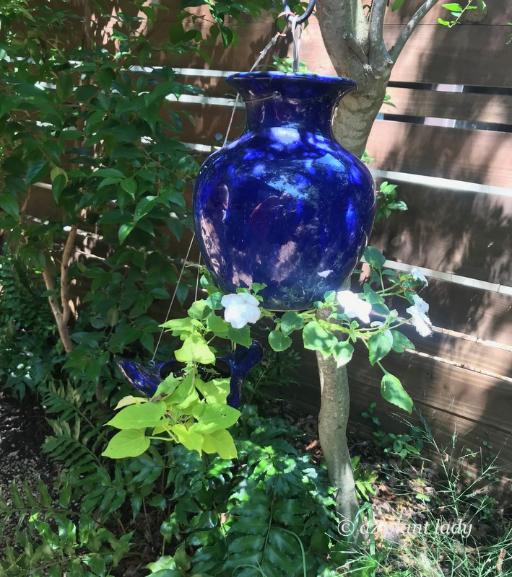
object width the cobalt blue glass vase (cm)	24
length estimate for the glass vase rim (cm)	16
the cobalt blue glass vase depth estimate (cm)	79
